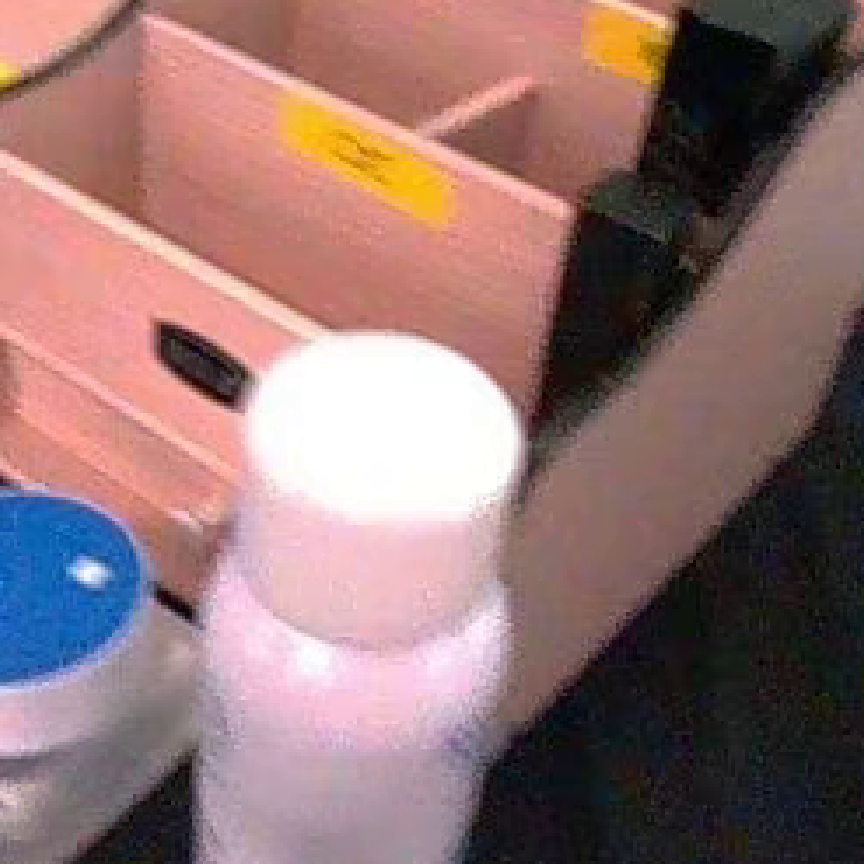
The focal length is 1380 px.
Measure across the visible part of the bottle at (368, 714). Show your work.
Actual span ~ 4.0 cm
Edge pixels: (205, 704), (491, 723)
Apparent span = sqrt((491 - 205)**2 + (723 - 704)**2) = 287 px
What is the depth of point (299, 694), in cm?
17.9
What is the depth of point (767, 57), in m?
0.27
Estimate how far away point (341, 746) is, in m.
0.18
